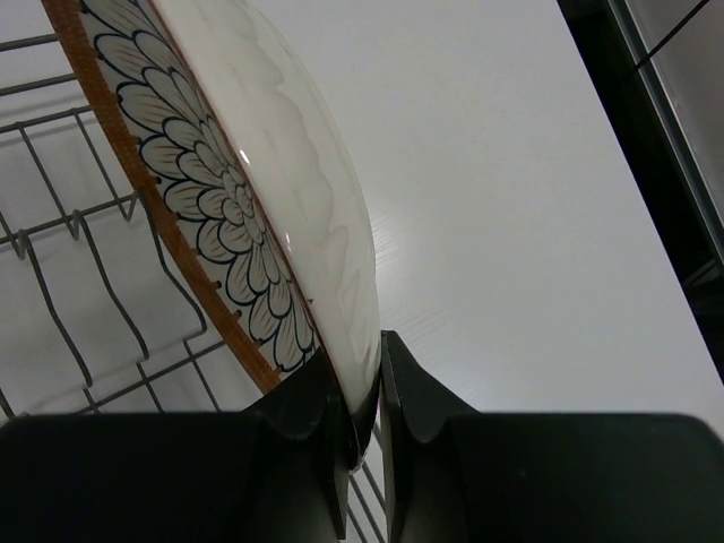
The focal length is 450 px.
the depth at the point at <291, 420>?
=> 8 centimetres.
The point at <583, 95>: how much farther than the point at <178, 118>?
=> 28 centimetres.
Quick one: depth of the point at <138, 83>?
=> 17 centimetres.
